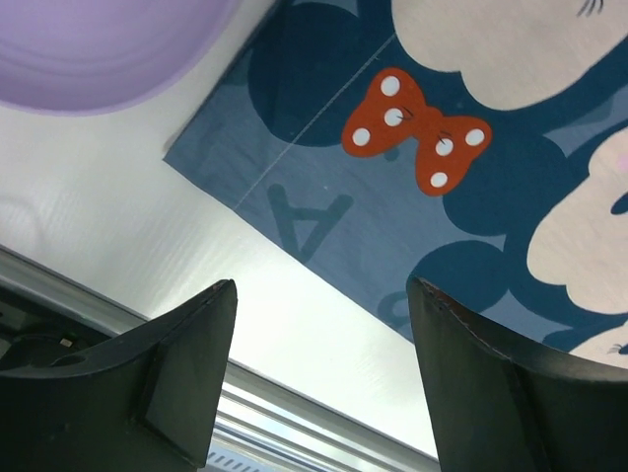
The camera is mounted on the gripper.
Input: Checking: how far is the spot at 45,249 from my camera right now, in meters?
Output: About 0.263m.
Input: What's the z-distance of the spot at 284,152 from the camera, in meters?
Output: About 0.219m.
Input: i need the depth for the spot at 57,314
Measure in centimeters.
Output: About 29.3cm.
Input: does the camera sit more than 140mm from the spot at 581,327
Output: Yes.
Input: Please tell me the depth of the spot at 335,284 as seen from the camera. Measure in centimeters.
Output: About 27.2cm.
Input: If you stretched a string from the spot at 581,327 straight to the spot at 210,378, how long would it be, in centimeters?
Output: About 29.5cm.
